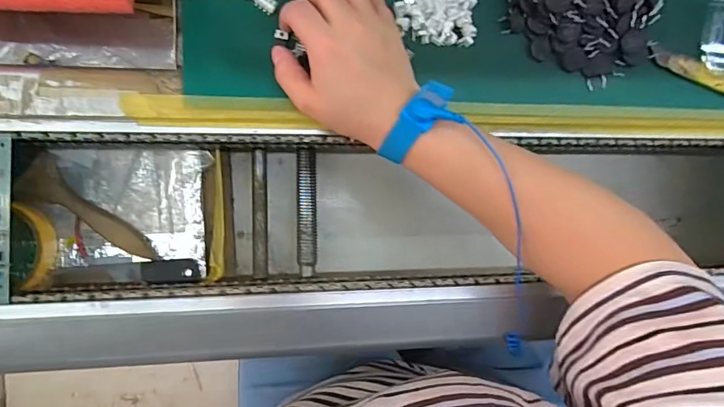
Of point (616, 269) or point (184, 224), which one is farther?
point (184, 224)

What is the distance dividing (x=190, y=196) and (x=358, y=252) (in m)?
0.184

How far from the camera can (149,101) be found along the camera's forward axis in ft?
0.998

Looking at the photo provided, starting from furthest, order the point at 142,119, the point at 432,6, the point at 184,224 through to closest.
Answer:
the point at 184,224 > the point at 432,6 > the point at 142,119

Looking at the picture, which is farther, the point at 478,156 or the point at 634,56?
the point at 634,56

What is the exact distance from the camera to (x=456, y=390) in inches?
11.27

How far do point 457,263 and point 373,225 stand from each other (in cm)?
9.8

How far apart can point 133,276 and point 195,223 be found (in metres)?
0.071

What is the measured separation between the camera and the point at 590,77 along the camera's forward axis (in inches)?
15.60

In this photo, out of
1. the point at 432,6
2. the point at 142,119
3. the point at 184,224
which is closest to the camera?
the point at 142,119

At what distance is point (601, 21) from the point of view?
1.251ft

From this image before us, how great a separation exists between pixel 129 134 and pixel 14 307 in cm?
14.8

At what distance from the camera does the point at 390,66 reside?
0.308 meters

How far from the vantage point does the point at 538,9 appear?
37.3 cm

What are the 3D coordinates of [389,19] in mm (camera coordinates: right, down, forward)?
(19, -135, 325)

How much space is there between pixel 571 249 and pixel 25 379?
1.910 feet

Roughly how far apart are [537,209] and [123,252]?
352mm

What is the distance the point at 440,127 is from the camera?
0.309m

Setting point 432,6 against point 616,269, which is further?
point 432,6

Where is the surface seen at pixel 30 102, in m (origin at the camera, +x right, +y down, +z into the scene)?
(-0.236, -0.072, 0.289)

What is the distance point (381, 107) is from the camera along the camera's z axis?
1.005 feet

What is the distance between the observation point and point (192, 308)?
319 mm

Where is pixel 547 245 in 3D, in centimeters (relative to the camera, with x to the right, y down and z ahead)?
(13.2, 3.0, 33.6)
